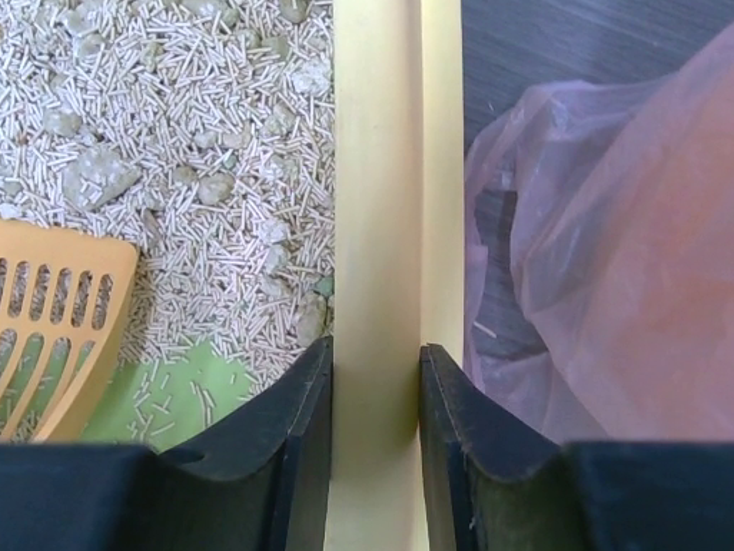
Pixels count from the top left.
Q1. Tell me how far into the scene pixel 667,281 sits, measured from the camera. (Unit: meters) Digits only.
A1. 0.133

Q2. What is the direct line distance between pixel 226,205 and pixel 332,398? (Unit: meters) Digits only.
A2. 0.124

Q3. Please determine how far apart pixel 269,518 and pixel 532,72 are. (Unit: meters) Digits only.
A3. 0.234

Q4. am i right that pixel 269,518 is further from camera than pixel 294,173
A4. No

